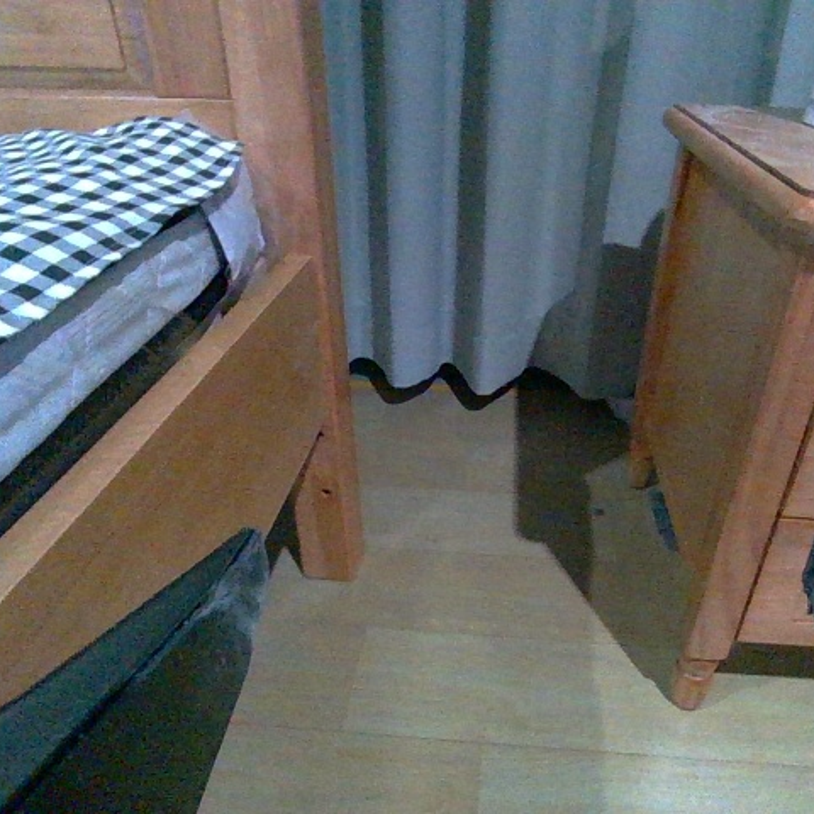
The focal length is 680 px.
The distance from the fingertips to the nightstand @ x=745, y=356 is 17 in.
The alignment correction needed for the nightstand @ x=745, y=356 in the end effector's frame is 7 in right and 5 in down.
